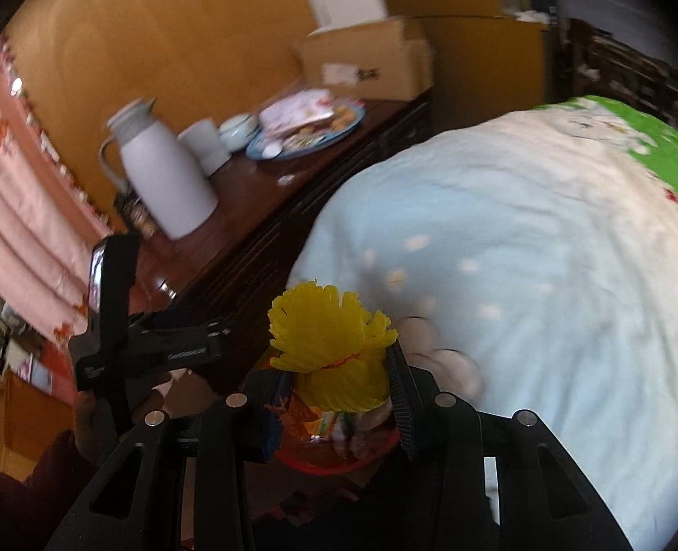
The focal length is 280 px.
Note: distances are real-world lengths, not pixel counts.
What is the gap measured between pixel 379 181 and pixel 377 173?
0.055ft

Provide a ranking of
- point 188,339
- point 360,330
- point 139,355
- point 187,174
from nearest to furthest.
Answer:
1. point 360,330
2. point 139,355
3. point 188,339
4. point 187,174

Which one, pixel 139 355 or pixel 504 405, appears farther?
pixel 139 355

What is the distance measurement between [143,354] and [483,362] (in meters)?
0.226

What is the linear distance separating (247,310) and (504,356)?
0.504 m

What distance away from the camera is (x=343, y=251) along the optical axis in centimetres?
26.3

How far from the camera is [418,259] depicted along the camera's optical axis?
20.9 cm

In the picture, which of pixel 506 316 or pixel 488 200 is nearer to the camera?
pixel 506 316

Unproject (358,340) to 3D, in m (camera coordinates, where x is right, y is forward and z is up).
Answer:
(0.008, 0.104, -0.025)

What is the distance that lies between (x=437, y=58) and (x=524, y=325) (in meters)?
0.878

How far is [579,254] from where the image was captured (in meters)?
0.153

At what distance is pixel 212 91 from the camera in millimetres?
610

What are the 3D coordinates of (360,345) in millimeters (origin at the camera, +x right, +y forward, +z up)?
(8, 103, -27)

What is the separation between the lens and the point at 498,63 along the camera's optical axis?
525 mm

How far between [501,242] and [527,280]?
0.039m

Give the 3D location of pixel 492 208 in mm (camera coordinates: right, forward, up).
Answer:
(132, 208, 57)

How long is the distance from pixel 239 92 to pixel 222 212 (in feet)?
1.468

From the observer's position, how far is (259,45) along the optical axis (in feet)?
2.027

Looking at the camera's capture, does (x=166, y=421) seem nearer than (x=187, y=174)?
Yes

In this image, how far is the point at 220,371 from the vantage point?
1.838 ft

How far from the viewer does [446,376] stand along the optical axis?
0.155 metres

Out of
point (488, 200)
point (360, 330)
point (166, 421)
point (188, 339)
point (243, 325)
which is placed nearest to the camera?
point (166, 421)

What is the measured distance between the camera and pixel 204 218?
0.527m
